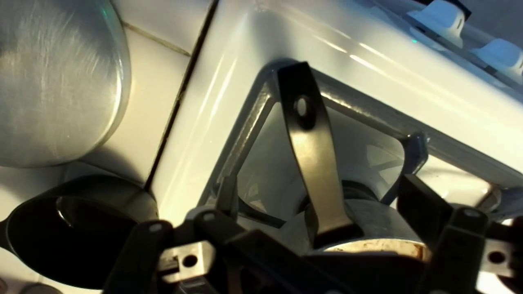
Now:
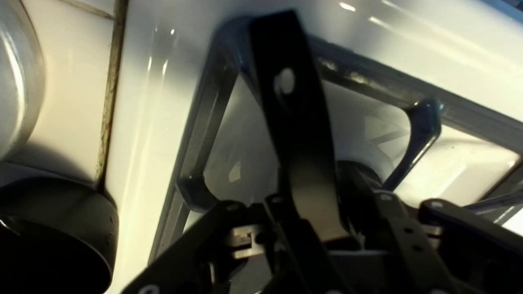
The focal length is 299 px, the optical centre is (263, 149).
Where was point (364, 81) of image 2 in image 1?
[370, 115]
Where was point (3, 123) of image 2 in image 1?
[96, 126]
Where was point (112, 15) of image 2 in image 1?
[190, 53]
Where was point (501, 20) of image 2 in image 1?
[470, 78]
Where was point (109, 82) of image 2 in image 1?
[175, 102]
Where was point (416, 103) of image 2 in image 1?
[409, 135]
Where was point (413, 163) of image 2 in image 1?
hidden
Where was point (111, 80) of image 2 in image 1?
[176, 101]
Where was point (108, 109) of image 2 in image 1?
[170, 123]
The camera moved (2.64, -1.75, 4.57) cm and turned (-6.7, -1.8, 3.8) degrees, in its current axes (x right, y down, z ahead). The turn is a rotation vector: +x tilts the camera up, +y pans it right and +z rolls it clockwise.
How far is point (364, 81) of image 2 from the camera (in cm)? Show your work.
Match in image 1: (370, 115)
Lens distortion: small
With the camera's turn undone = (370, 115) rotated by (6.7, 1.8, -3.8) degrees = (379, 71)
Parallax in x = 379 - 364 = 15 px
Pixels from centre = 379 - 263 = 116 px
Depth = (focal length × move right - pixels from centre × move ahead) / parallax = (299 × 2.64 - 116 × 4.57) / 15 = (789.36 - 530.12) / 15 = 259.24 / 15 = 17.3 cm
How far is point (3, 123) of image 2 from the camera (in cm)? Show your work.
Match in image 1: (96, 126)
Lens distortion: small
With the camera's turn undone = (96, 126) rotated by (6.7, 1.8, -3.8) degrees = (104, 102)
Parallax in x = 104 - 3 = 101 px
Pixels from centre = 104 - 263 = -159 px
Depth = (focal length × move right - pixels from centre × move ahead) / parallax = (299 × 2.64 - (-159) × 4.57) / 101 = (789.36 - (-726.63)) / 101 = 1515.99 / 101 = 15.0 cm
